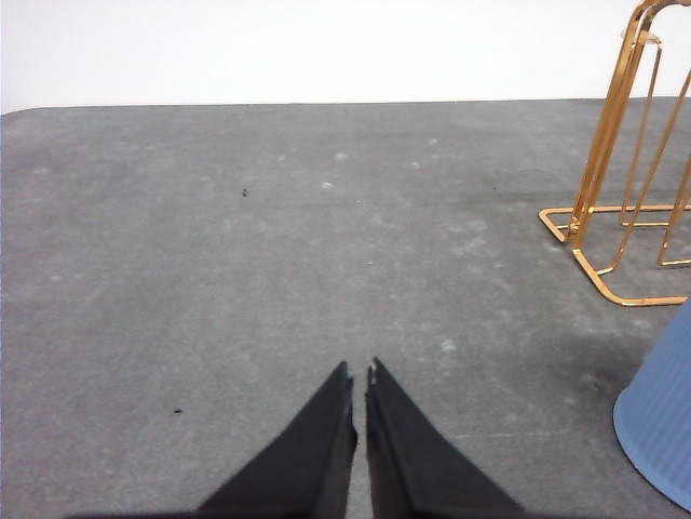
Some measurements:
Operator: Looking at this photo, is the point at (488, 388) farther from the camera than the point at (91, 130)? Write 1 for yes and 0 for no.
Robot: 0
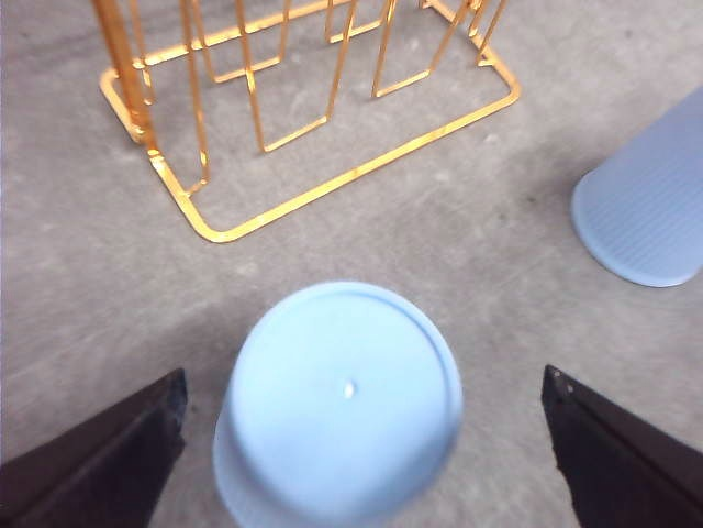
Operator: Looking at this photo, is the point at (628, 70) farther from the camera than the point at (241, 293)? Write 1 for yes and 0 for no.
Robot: 1
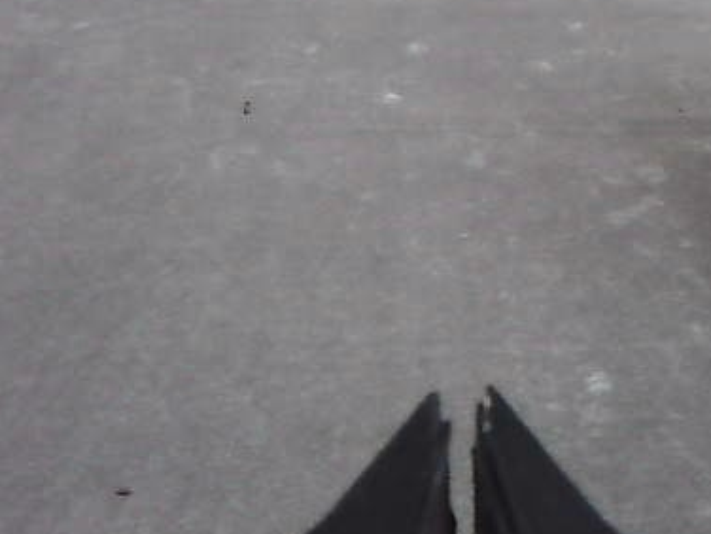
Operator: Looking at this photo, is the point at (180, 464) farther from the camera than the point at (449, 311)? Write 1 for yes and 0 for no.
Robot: 0
